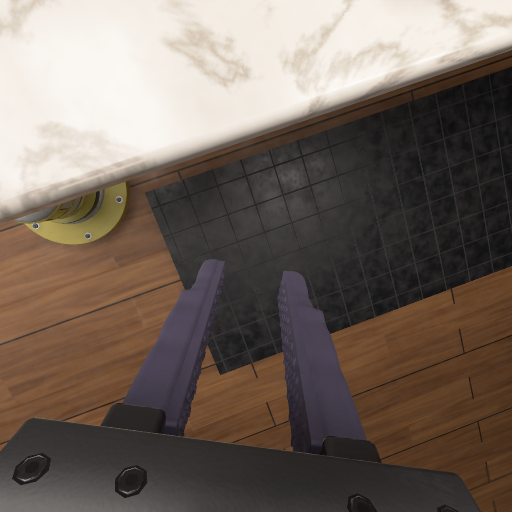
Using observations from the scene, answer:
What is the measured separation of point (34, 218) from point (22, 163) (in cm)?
73.8

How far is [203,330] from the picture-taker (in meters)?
0.105

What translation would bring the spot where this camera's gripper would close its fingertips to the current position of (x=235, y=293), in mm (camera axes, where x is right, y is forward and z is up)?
(-86, 1170, -148)

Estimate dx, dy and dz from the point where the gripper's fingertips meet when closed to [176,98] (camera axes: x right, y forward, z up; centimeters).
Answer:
(-7.3, 12.6, 16.1)

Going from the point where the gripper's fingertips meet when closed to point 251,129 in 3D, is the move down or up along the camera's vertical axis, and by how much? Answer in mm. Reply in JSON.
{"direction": "up", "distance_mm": 139}

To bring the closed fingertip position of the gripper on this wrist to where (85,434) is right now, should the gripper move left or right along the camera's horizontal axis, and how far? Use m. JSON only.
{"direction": "left", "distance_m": 0.028}

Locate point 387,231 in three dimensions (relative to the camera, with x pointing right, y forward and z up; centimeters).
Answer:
(57.4, 136.2, 10.7)

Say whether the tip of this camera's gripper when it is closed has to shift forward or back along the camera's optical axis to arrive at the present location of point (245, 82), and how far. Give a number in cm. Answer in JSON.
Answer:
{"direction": "forward", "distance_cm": 13.1}

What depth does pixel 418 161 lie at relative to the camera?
131.7 centimetres

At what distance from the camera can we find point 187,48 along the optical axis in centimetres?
28.7

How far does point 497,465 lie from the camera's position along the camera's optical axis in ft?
5.662

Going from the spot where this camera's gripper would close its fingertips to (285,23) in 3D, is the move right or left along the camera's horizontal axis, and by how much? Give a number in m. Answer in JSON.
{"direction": "right", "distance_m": 0.030}

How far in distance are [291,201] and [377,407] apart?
3.663 ft

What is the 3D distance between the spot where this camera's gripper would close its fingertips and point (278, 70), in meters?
0.233

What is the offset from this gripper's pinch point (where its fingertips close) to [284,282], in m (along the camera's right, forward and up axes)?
(0.016, -0.013, 0.000)

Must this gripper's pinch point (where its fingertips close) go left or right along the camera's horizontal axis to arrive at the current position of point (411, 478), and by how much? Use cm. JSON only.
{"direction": "right", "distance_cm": 3.0}

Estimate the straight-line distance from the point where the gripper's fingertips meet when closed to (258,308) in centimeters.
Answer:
121.5

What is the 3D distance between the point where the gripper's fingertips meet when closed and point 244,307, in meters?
1.207

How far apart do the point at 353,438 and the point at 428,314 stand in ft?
5.383

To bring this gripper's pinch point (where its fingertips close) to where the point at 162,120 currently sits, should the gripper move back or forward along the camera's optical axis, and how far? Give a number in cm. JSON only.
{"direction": "forward", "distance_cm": 12.9}
